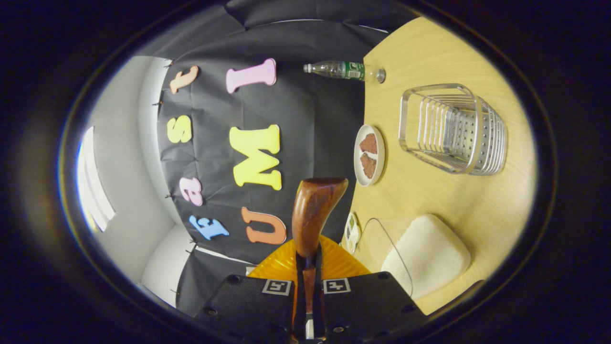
please estimate depth for the brown wooden spoon near (312, 215)
Measure in centimeters.
Answer: 8.2 centimetres.
Tell me the distance from the camera to point (325, 242). Measure in centimeters.
Answer: Somewhere near 10.6 centimetres.
Depth ordering question: point (330, 263) in front of point (226, 156) relative to the camera? (yes/no)
Answer: Yes.
What's the depth of point (291, 185) in this frame, in centimeters?
Answer: I'd estimate 77.3 centimetres.
From this vantage point, how far off is point (245, 76), in centimeters?
Answer: Its depth is about 53.8 centimetres.
is point (308, 135) further away than 100 centimetres from cam
(yes/no)
Answer: No.
Report the point-to-point distance between point (190, 149) and the brown wooden spoon near (312, 215). Measure in centimeters.
Answer: I'd say 102.2 centimetres.
Tell me the distance from the viewpoint to point (190, 149). Measure in centimeters.
Answer: I'd estimate 75.5 centimetres.
